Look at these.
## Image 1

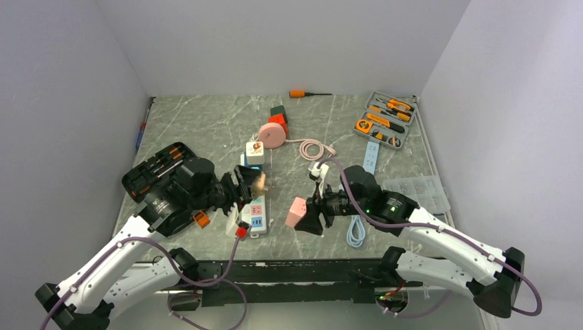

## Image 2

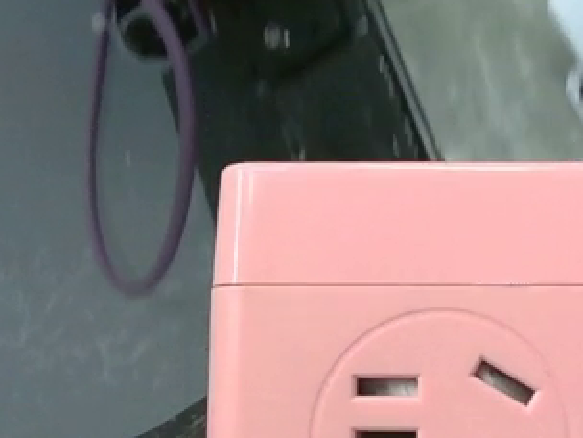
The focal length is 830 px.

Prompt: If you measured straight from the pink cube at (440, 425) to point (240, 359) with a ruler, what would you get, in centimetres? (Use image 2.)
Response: 2.5 centimetres.

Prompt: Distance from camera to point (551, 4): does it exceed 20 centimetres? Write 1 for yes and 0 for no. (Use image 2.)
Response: 1

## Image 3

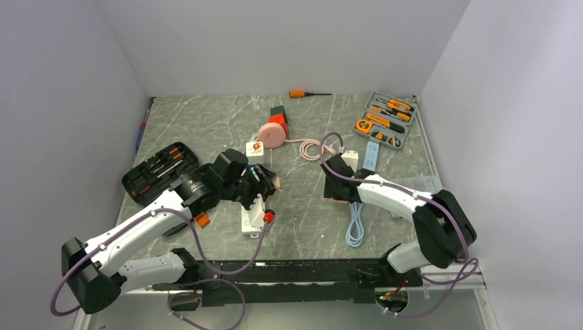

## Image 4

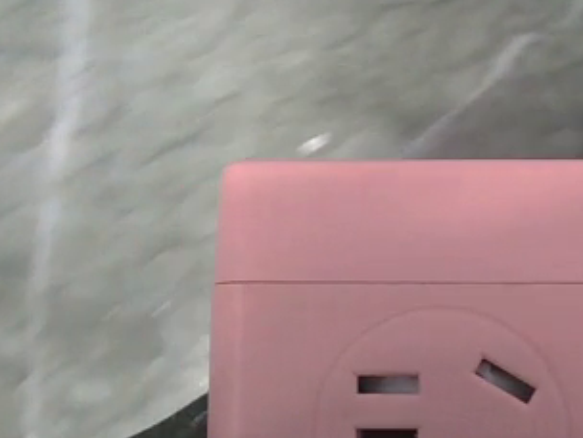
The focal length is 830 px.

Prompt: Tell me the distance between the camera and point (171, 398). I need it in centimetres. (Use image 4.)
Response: 19.0 centimetres.

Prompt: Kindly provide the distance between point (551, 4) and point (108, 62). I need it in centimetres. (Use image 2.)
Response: 28.9 centimetres.

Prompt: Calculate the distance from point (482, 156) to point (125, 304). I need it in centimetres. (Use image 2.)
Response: 21.8 centimetres.

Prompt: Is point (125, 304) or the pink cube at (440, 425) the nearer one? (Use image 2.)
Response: The pink cube at (440, 425).

